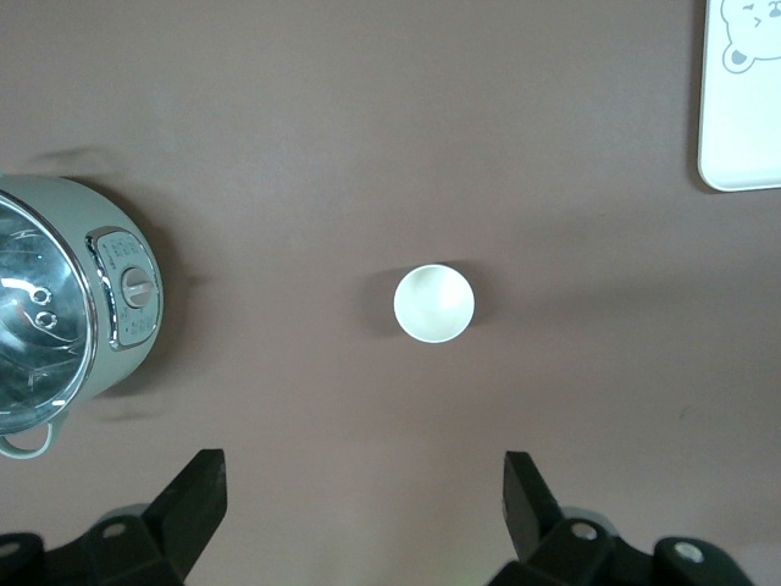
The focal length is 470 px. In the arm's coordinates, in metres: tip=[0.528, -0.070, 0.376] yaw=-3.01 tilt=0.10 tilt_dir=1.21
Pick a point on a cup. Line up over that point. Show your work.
Cup: pixel (435, 298)
Going straight down, the gripper lands at: (398, 305)
Error right in the image ≈ 0.038 m
Error up in the image ≈ -0.005 m
Image right, in the arm's axes = (cos(yaw), sin(yaw)) = (cos(-3.01), sin(-3.01)) = (-0.991, -0.131)
Image up, in the arm's axes = (-sin(yaw), cos(yaw)) = (0.131, -0.991)
Move = error right * image right + error up * image up = 0.038 * (-0.991, -0.131) + (-0.005) * (0.131, -0.991) = (-0.038, 0.000) m
Target = tip + move = (0.528, -0.070) + (-0.038, 0.000) = (0.490, -0.070) m
Distance to move = sqrt((-0.038)^2 + 0.000^2) = 0.038 m
Lined up to begin with (within 0.02 m)? 0.038 >= 0.02, so no
